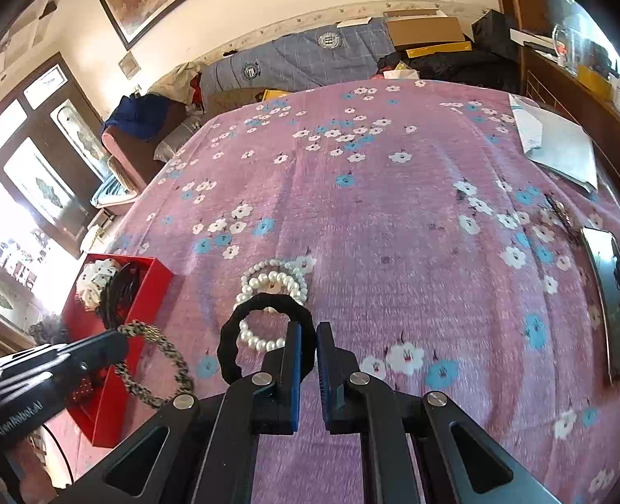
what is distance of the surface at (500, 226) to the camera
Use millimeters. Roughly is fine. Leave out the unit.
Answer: 185
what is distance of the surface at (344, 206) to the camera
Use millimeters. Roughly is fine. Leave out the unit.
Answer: 254
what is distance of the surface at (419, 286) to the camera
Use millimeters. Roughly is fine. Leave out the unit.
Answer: 182
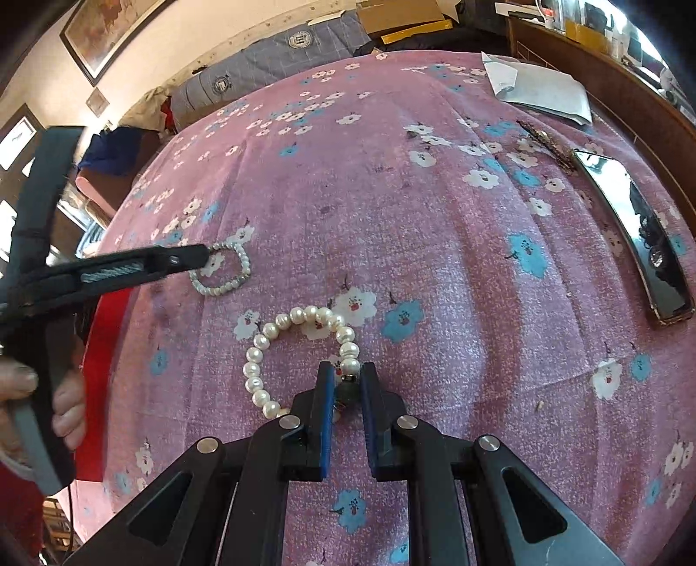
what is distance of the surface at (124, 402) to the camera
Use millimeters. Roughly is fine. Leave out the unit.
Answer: 169
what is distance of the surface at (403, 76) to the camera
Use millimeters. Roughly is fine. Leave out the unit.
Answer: 280
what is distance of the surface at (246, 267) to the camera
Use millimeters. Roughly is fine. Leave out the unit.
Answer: 185
